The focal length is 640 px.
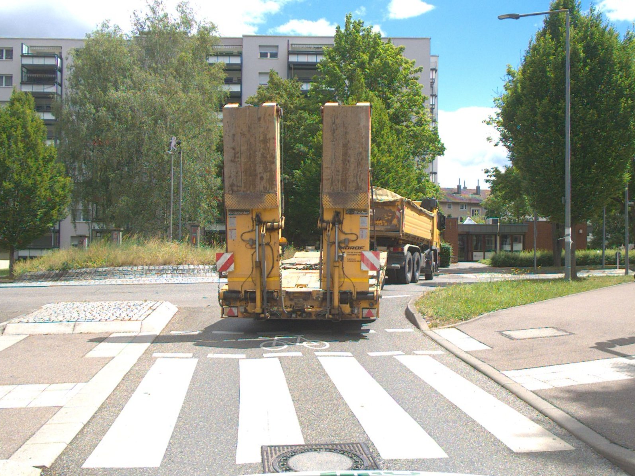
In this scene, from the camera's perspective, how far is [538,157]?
72.1 feet

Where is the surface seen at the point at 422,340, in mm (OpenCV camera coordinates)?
(1613, 1500, 9801)

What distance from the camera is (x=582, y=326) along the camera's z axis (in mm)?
9825

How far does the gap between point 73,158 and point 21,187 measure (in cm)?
1338

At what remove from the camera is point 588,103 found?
21.2m

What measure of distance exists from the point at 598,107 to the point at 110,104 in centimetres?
3686

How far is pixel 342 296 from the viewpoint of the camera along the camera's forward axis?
9.78 metres

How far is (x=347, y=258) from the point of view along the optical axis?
9.70 metres

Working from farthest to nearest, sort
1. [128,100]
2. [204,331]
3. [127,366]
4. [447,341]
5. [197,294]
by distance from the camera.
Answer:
[128,100]
[197,294]
[204,331]
[447,341]
[127,366]

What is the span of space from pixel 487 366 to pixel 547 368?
26.7 inches

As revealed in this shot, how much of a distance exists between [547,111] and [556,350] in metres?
15.0

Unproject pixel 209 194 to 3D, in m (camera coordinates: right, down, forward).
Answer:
(-9.53, -3.69, 56.85)

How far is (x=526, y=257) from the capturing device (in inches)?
1963

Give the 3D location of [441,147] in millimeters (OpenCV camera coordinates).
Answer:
(9365, -6498, 48149)

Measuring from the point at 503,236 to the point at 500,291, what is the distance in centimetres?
5388

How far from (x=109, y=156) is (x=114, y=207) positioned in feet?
21.4

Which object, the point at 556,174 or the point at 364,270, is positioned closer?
the point at 364,270

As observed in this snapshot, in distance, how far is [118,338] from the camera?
955cm

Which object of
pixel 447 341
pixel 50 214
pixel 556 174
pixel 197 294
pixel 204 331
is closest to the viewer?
pixel 447 341

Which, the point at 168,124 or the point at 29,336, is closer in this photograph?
the point at 29,336

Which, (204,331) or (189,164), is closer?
(204,331)

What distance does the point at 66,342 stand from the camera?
30.2 ft

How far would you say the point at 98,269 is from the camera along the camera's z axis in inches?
873
